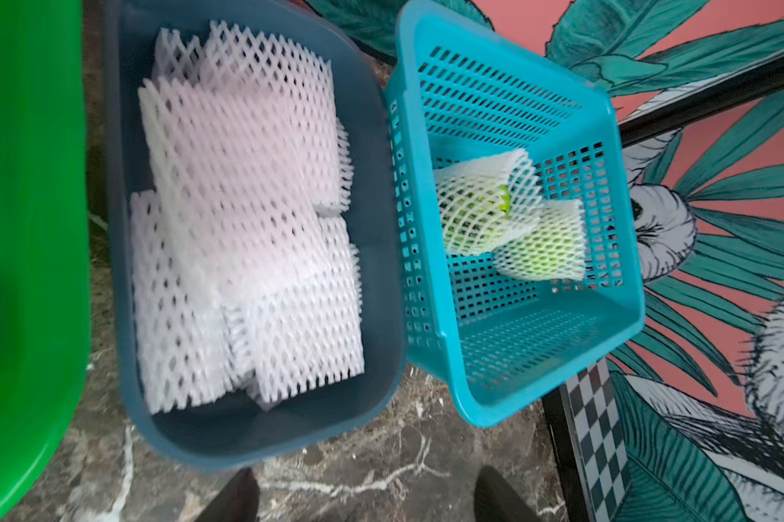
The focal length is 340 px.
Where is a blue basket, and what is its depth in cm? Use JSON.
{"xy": [501, 336], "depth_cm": 34.9}
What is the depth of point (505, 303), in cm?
41.8
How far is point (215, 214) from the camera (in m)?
0.16
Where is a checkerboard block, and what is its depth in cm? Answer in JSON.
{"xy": [579, 405], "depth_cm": 44.8}
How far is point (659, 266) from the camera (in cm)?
53.6
